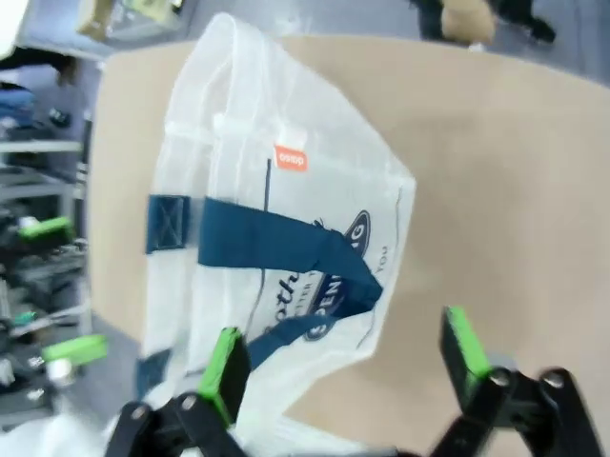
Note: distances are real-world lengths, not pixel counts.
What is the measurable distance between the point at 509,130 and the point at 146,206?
609 millimetres

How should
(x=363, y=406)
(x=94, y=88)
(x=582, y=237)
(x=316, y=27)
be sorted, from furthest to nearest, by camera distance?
(x=94, y=88)
(x=316, y=27)
(x=363, y=406)
(x=582, y=237)

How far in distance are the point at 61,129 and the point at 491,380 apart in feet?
9.235

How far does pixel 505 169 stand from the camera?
0.365 metres

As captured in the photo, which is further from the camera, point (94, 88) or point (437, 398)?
point (94, 88)

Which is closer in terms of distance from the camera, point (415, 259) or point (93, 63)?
point (415, 259)

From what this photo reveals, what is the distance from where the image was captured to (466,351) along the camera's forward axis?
0.093 metres

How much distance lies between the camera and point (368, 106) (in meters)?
0.430

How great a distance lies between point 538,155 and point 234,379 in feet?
1.372

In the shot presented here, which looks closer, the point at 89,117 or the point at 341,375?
the point at 341,375

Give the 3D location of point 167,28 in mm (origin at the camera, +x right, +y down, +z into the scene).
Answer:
(-714, -1144, 1551)

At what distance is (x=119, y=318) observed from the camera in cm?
69.2

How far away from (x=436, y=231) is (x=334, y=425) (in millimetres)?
336

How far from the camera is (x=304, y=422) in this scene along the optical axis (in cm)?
52.0

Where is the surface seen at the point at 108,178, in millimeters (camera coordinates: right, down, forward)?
(-410, -130, 664)

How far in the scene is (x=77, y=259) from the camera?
1.988 m

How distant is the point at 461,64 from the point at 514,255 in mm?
249

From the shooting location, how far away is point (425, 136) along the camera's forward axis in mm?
403

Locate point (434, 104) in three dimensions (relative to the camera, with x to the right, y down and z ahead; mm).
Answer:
(170, -170, 393)

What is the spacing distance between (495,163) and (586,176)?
0.128 metres

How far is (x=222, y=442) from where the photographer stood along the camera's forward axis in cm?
7.0

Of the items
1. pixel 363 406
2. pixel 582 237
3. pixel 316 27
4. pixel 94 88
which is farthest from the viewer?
pixel 94 88

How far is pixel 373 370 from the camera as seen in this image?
18.18 inches
